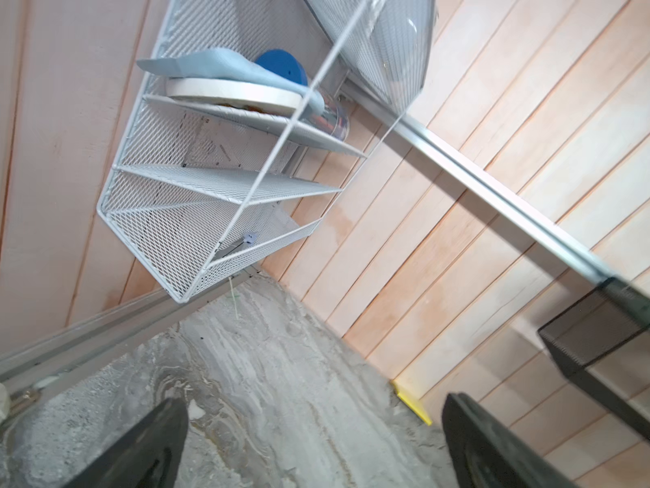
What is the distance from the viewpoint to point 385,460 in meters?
0.404

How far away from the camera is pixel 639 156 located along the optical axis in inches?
16.29

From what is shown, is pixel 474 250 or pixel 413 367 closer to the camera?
pixel 474 250

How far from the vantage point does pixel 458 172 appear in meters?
0.457

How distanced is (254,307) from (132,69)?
0.357 meters

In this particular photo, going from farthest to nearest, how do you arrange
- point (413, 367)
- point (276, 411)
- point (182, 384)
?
point (413, 367) → point (276, 411) → point (182, 384)

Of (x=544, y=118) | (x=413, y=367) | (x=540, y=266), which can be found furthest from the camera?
(x=413, y=367)

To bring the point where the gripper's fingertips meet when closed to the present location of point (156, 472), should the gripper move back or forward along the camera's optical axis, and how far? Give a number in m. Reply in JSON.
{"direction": "back", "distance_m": 0.021}

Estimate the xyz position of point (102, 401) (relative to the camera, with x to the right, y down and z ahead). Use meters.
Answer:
(-0.220, 0.146, 0.259)

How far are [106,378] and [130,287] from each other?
11.9 centimetres

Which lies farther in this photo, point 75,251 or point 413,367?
point 413,367

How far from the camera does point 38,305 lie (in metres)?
0.271

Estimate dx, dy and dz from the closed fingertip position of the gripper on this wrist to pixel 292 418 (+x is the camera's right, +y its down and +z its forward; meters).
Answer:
(-0.041, 0.170, 0.272)

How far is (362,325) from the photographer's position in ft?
1.929

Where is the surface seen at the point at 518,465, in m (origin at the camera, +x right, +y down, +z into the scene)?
(0.045, 0.049, 0.065)

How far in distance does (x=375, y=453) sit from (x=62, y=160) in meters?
0.497

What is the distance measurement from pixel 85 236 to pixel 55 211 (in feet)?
0.144

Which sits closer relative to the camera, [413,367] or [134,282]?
[134,282]

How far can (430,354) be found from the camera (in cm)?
56.2

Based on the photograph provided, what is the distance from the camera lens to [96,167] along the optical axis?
0.249m

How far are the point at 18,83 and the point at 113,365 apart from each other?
0.252m

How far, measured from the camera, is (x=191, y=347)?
1.163 ft

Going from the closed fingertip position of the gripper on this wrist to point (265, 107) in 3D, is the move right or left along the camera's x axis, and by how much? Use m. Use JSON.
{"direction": "left", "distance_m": 0.042}

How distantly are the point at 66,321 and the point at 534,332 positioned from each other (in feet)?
2.315

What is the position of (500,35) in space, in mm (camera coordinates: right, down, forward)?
(267, -298, 432)

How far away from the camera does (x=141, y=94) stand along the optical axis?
226mm

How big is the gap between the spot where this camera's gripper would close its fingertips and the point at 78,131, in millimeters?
276
